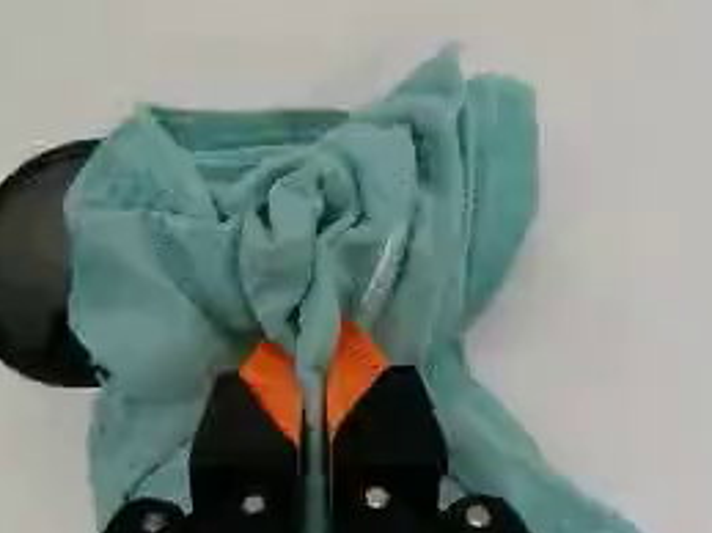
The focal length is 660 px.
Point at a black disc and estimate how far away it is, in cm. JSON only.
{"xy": [17, 245], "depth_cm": 23.1}
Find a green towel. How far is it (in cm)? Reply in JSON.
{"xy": [224, 226], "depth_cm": 17.1}
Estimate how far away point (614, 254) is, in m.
0.223
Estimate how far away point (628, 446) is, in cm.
20.6
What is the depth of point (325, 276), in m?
0.160
